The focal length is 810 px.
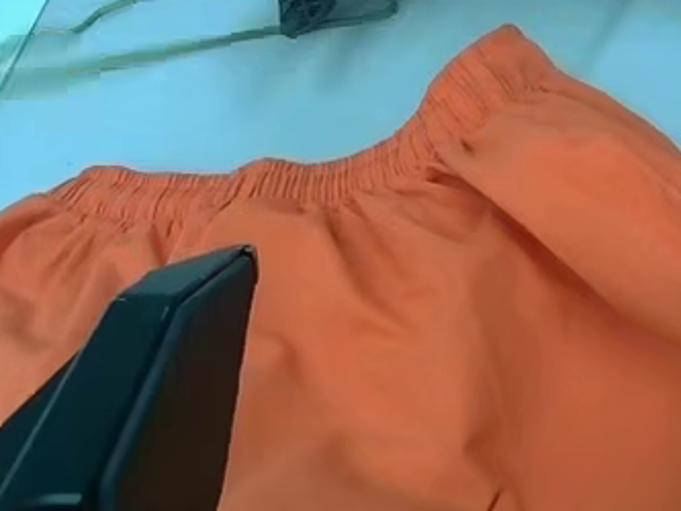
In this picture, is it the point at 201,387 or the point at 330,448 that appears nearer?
the point at 201,387

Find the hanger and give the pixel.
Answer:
[160,29]

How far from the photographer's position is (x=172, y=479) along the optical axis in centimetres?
7.4

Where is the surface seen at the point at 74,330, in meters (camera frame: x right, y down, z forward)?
(-0.093, 0.026, 0.297)

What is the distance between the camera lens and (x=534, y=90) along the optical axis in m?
0.27

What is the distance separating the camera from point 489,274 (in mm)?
236

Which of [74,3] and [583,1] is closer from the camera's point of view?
[583,1]

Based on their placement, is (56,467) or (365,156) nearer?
(56,467)

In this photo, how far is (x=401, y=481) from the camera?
0.694 ft

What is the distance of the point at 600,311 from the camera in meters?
0.22

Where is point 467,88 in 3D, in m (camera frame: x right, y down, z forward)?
(0.045, -0.060, 0.284)

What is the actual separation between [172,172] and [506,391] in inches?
7.23

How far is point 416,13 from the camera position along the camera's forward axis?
372 millimetres

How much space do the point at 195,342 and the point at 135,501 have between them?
0.02 metres

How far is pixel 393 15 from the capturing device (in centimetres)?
37.8

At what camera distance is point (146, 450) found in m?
0.07

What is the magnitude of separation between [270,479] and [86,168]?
0.19 metres
